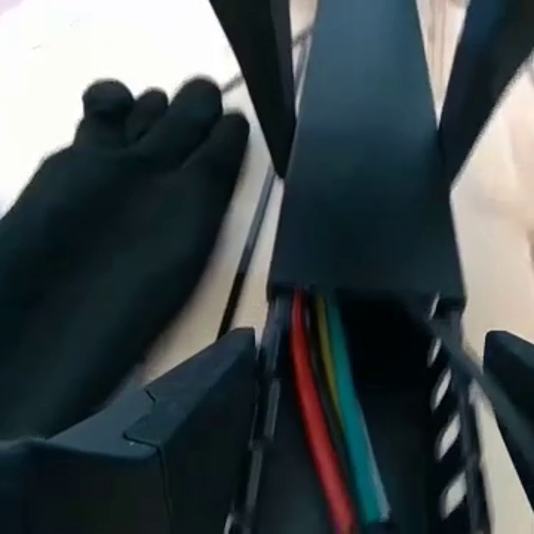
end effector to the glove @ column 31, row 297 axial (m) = 0.044
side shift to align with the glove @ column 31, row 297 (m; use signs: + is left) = +0.107
